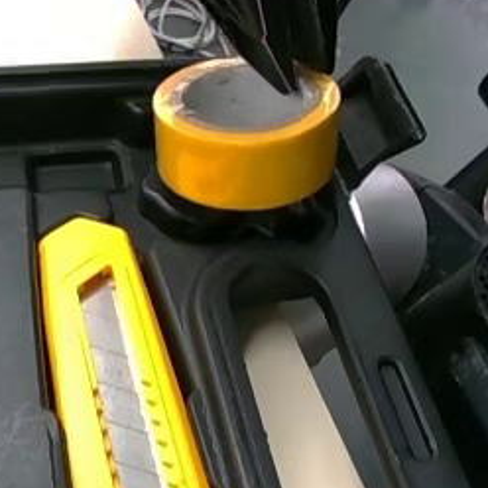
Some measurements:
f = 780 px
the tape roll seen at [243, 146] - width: 0.050 metres.
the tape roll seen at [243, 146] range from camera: 0.204 metres.
